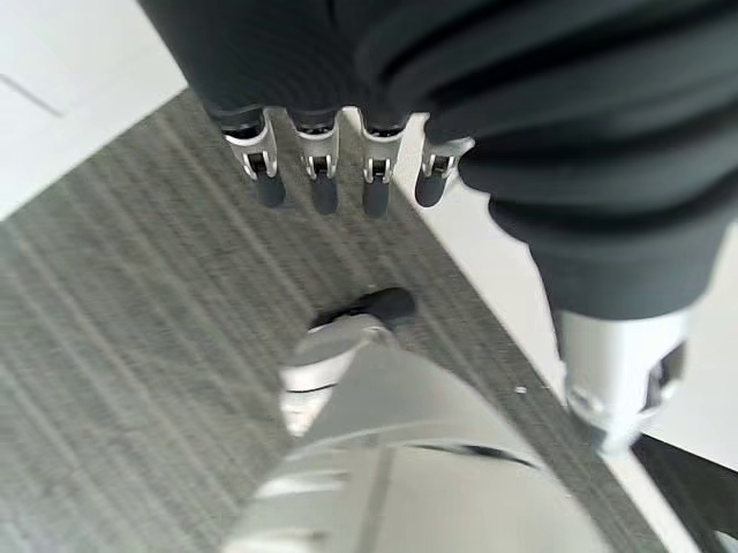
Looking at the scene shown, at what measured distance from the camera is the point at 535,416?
0.63 meters

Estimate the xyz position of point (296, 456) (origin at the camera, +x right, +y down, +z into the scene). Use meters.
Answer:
(-0.028, 0.059, 0.131)

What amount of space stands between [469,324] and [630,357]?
0.53m

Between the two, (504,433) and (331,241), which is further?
(331,241)

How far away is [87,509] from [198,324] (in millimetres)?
349

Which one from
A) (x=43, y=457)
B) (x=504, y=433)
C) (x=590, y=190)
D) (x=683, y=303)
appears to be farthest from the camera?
(x=43, y=457)

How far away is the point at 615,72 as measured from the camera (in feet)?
0.14

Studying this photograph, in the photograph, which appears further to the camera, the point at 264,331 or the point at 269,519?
the point at 264,331

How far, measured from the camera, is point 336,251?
61.3cm

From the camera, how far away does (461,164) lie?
0.07 metres

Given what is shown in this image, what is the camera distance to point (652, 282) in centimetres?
7.9

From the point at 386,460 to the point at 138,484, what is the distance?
66.2 cm

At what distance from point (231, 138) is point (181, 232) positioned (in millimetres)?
537

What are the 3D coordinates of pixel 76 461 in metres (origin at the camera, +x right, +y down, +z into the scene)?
(-0.482, 0.269, 0.583)

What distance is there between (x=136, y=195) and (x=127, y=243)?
81 millimetres

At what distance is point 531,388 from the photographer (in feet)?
2.07

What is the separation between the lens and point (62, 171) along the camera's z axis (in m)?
0.59

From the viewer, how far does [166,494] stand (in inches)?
23.27

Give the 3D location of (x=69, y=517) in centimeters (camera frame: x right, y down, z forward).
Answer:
(-49.4, 36.1, 58.0)

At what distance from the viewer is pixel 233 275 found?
1.979 feet

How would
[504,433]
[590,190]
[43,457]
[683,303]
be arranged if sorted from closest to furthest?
[590,190] → [683,303] → [504,433] → [43,457]

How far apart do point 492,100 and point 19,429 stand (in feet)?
2.72

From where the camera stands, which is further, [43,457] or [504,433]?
[43,457]
